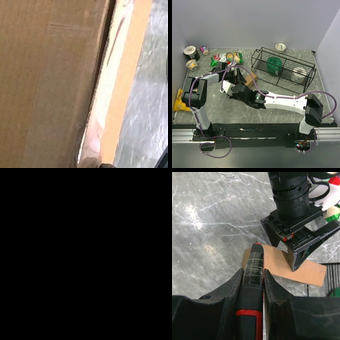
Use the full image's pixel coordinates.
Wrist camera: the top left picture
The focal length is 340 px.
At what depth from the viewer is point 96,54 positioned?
129mm

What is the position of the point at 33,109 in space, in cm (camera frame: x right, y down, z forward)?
(-2.0, 1.0, 13.4)

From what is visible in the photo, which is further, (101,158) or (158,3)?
(158,3)

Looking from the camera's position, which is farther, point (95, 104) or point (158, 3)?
point (158, 3)

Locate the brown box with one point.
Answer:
[13,126]

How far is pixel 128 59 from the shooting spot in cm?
16.3

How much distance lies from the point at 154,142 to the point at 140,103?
0.11 metres

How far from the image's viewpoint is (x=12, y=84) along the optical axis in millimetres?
141

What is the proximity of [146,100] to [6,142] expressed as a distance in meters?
0.35

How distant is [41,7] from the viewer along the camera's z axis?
0.468 ft

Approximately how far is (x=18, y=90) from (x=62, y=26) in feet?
0.10

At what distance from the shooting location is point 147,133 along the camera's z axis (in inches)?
19.67

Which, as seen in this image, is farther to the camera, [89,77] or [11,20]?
[11,20]

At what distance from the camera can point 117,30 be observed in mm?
140

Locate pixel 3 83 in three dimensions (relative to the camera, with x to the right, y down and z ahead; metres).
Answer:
(-0.034, -0.001, 0.143)

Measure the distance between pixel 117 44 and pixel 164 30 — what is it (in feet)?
1.21

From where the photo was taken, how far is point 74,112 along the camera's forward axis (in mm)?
127

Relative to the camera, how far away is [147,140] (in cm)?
50.4
